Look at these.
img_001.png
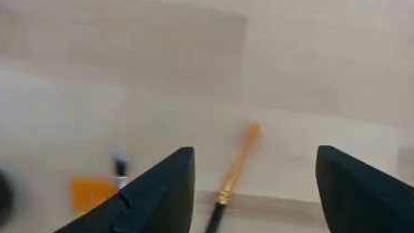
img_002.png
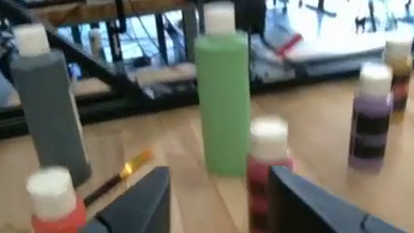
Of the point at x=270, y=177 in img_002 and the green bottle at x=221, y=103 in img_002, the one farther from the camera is the green bottle at x=221, y=103 in img_002.
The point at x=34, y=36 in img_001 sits 0.17 metres from the camera.
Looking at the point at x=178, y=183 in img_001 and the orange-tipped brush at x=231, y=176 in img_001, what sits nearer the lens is the point at x=178, y=183 in img_001.
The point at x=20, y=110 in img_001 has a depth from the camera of 0.18 metres.
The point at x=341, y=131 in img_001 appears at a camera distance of 0.18 metres.
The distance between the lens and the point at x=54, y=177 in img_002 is 0.24 metres.
